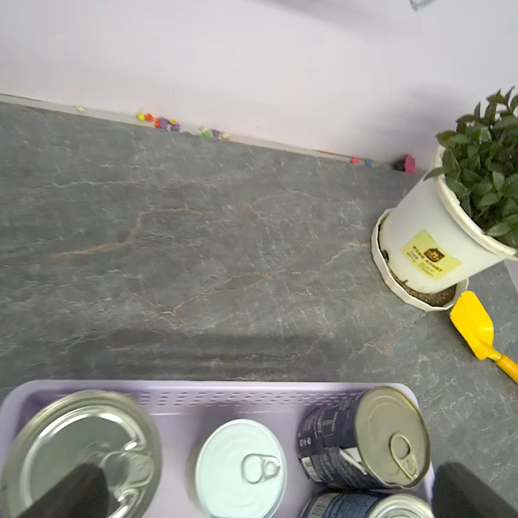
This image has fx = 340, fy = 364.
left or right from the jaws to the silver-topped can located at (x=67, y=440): left
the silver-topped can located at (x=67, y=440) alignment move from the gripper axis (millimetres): 119 to the left, 83 down
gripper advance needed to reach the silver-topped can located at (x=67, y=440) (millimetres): 83
